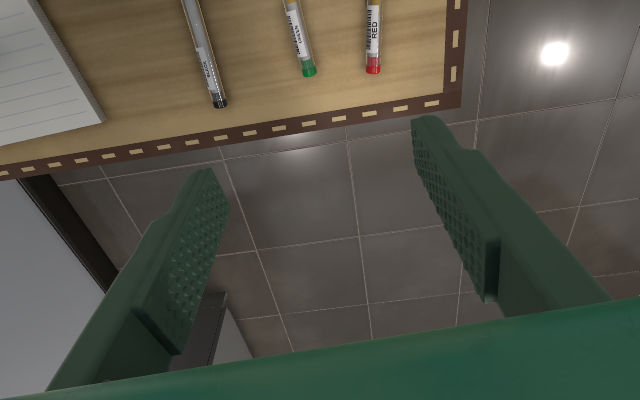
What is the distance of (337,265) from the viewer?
4.584 ft

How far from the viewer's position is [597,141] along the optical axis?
3.619 ft

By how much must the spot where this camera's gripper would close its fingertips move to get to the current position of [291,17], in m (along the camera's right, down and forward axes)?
(-0.014, -0.091, 0.056)

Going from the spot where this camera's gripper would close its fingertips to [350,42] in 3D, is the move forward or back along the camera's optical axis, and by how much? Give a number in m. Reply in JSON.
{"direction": "forward", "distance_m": 0.073}

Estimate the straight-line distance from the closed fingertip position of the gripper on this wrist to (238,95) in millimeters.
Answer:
120

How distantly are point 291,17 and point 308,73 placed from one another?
0.03 metres

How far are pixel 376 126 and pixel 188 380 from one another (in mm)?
1059

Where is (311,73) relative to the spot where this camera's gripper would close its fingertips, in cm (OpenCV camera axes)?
(-0.3, -6.5, 7.5)

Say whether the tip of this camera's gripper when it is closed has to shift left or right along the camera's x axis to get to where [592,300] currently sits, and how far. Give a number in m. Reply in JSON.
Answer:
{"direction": "right", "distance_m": 0.047}

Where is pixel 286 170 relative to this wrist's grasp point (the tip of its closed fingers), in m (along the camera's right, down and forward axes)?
(-0.109, -0.082, 0.996)

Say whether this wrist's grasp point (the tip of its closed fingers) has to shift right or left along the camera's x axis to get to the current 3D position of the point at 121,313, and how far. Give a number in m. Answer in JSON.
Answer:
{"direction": "left", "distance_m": 0.045}

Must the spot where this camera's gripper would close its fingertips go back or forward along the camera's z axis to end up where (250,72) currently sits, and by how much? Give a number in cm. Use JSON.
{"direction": "forward", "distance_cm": 8.3}

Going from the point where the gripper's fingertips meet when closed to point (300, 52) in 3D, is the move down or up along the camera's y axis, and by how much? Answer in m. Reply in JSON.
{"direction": "up", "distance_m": 0.076}

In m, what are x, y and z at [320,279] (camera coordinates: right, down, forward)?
(0.002, 0.333, 1.442)

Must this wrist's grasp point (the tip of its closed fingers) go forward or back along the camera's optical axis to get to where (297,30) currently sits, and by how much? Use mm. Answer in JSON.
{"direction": "forward", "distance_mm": 60}

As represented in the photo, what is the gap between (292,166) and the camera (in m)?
1.13

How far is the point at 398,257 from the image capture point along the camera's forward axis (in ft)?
4.52

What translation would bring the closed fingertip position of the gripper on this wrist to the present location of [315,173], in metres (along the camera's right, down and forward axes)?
(-0.012, -0.073, 1.004)

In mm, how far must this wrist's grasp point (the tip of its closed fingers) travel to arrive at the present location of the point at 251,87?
116
